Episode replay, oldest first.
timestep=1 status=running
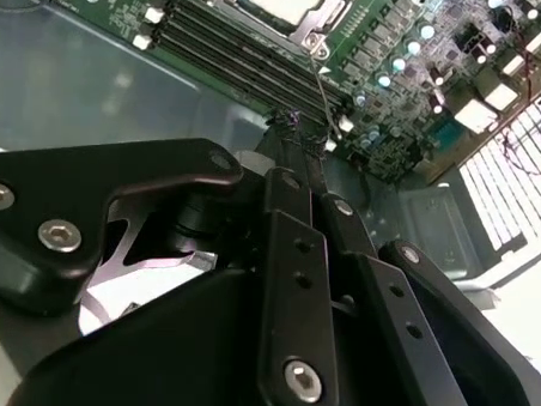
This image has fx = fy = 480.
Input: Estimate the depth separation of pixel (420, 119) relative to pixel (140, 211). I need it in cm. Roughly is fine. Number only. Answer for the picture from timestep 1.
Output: 25
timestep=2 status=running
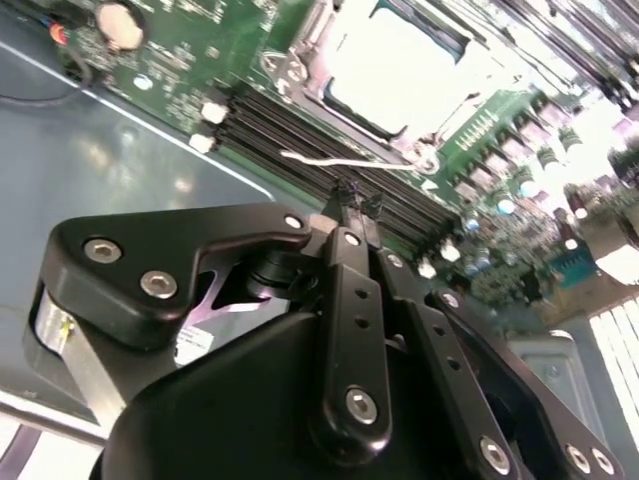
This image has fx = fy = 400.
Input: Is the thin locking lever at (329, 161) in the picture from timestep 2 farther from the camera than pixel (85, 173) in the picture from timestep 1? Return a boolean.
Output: True
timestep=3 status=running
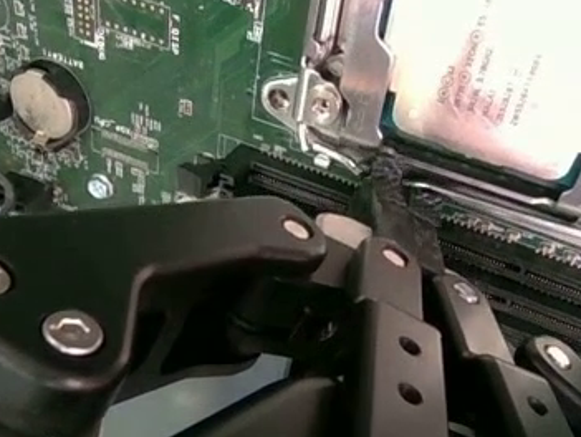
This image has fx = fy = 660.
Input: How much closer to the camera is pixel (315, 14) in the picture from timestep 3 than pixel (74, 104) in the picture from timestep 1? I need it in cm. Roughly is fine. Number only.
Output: 11
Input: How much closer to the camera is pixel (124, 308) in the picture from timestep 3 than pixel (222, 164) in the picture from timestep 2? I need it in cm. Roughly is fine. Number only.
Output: 14
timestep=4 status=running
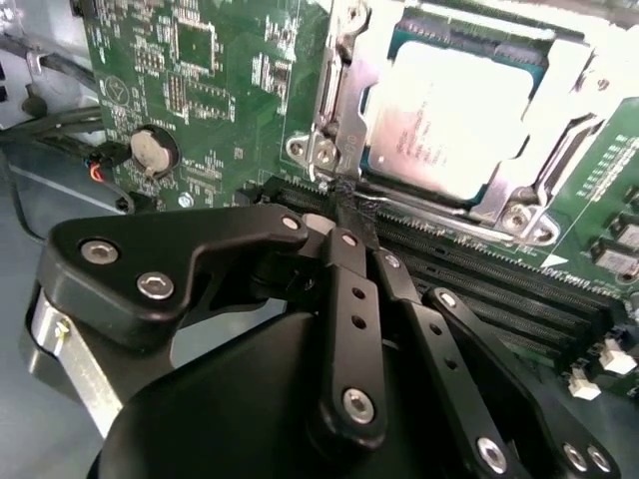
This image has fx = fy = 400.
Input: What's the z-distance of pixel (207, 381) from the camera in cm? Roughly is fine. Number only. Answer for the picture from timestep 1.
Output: 7
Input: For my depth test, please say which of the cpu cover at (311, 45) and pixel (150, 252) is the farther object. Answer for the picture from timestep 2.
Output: cpu cover at (311, 45)
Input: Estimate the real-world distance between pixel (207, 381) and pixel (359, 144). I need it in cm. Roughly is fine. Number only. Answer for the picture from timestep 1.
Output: 31
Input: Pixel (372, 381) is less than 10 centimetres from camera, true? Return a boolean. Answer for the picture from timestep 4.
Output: True
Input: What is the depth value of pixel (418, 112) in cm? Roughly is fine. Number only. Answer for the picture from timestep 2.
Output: 18
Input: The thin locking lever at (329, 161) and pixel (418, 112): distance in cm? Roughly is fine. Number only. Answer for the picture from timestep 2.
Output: 5
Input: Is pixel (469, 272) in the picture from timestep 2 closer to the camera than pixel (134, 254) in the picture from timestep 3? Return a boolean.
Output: False
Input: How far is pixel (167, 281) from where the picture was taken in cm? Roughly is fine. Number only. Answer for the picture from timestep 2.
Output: 7
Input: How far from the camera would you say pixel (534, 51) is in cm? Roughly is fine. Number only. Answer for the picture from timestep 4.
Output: 10
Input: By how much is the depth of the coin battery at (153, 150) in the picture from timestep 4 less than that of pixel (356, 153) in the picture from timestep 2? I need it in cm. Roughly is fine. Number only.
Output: 4
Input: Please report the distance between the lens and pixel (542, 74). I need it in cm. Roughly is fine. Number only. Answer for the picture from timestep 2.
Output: 17
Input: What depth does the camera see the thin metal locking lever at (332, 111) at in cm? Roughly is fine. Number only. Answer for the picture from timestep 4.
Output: 13
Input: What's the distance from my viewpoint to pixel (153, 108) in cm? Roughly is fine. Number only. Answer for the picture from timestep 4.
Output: 17
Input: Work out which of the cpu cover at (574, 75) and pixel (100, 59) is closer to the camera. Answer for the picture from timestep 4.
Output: cpu cover at (574, 75)
